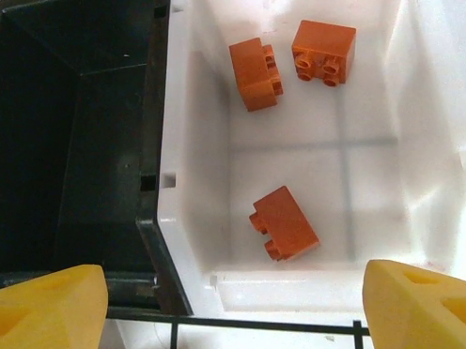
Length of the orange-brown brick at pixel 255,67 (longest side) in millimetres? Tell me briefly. Around 42 mm, longest side.
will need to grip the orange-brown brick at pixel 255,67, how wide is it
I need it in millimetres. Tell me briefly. Just about 25 mm.
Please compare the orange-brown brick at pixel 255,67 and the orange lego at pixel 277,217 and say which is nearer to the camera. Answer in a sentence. The orange lego is closer to the camera.
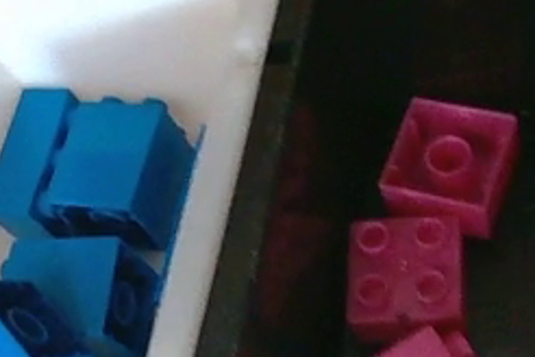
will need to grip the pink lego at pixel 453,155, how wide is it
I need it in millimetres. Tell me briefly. Just about 34 mm.
